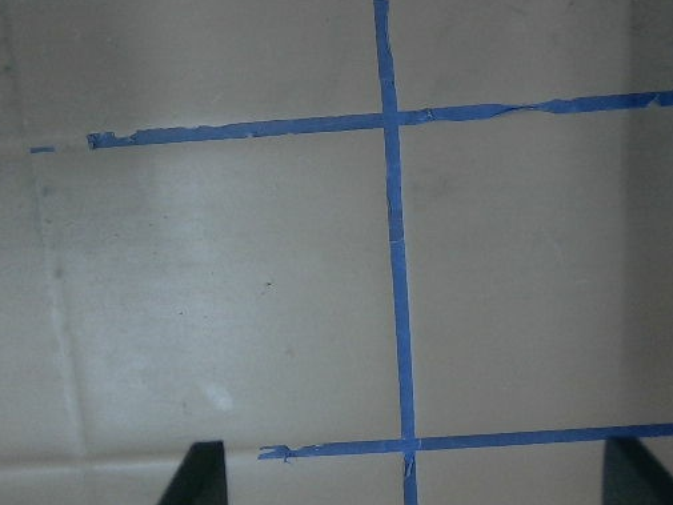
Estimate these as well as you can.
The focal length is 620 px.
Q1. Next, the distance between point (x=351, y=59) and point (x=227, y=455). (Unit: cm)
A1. Around 30.7 cm

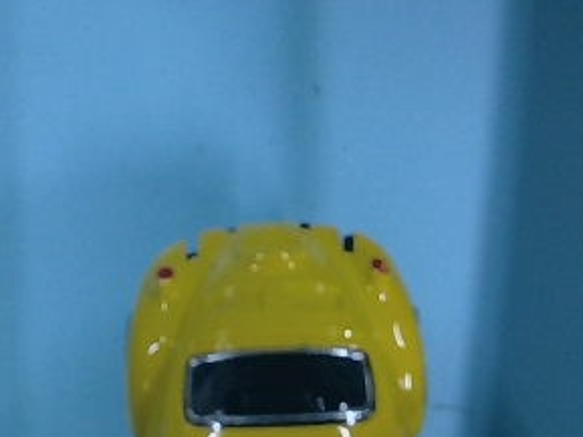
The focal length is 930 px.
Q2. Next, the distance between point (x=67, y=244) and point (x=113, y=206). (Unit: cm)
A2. Around 1.2 cm

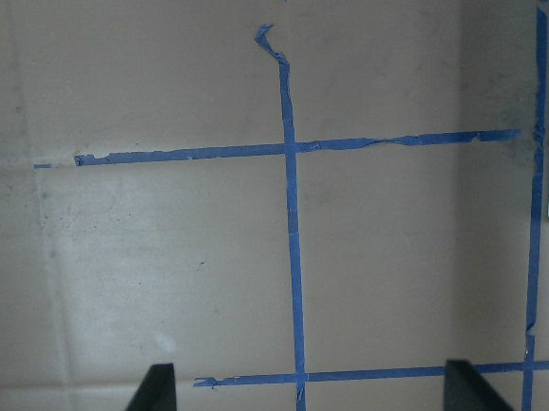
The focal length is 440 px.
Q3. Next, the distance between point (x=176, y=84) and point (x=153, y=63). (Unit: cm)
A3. Around 2.8 cm

